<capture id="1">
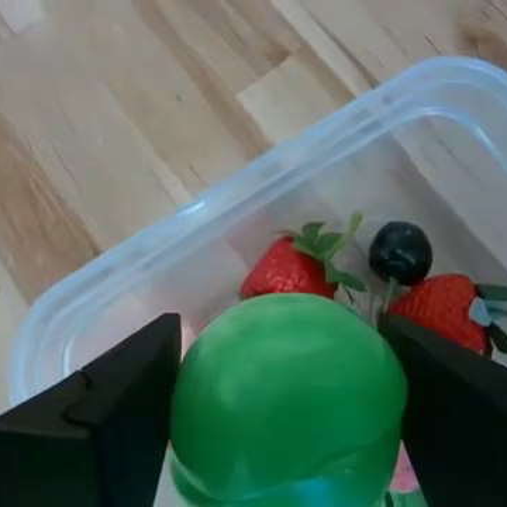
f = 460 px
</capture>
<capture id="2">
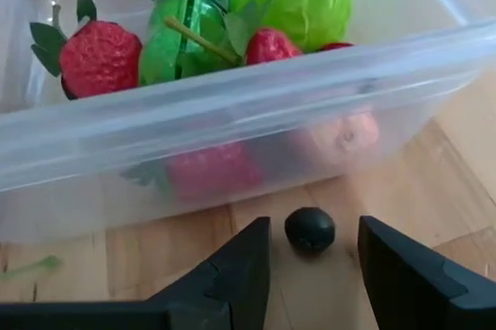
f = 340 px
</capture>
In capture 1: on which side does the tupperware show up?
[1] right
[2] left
[1]
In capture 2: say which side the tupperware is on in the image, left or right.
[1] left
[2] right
[2]
